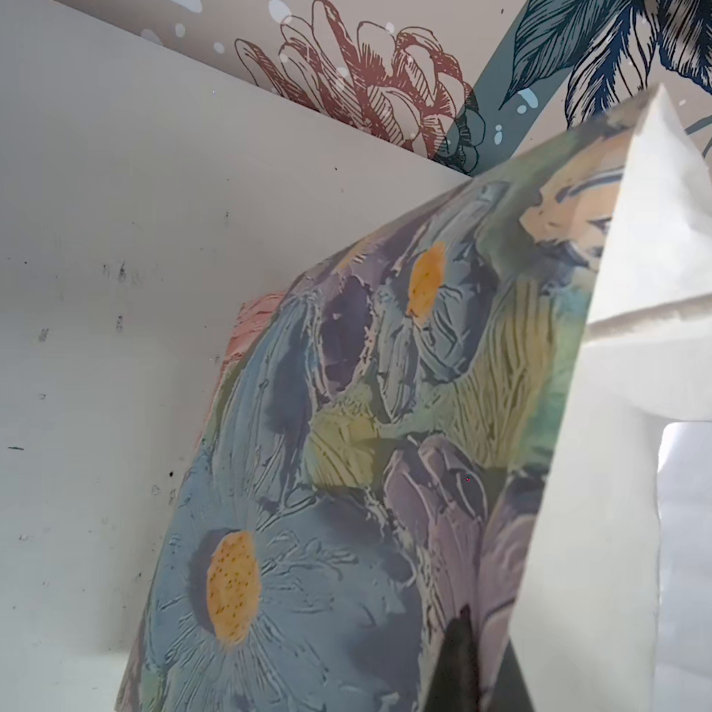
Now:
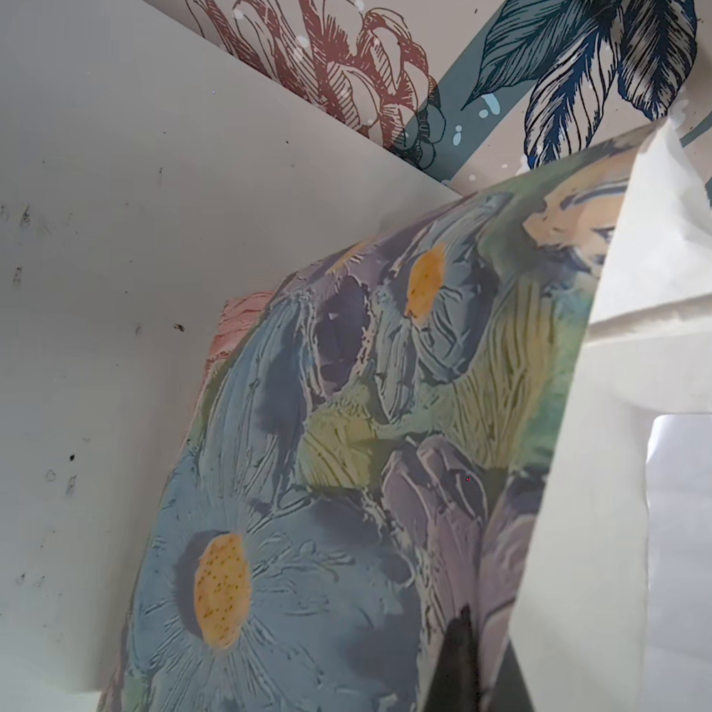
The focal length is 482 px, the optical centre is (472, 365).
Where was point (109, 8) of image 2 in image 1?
[175, 76]
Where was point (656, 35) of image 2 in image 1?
out of view
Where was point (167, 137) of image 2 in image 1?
[231, 183]
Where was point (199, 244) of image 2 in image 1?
[263, 276]
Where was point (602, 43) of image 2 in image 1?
[637, 17]
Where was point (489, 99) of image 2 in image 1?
[525, 94]
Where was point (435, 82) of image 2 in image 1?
[470, 87]
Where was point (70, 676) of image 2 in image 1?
hidden
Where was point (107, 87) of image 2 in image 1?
[179, 147]
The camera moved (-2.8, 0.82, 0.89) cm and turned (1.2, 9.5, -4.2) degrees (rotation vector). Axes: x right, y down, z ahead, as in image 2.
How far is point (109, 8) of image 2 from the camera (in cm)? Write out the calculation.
Same point in image 1: (175, 76)
Lens distortion: small, but non-square pixels can throw off triangulation
Estimated depth ≈ 36.6 cm
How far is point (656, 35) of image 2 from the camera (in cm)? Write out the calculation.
Same point in image 1: out of view, so can't triangulate
Estimated depth ≈ 48.0 cm
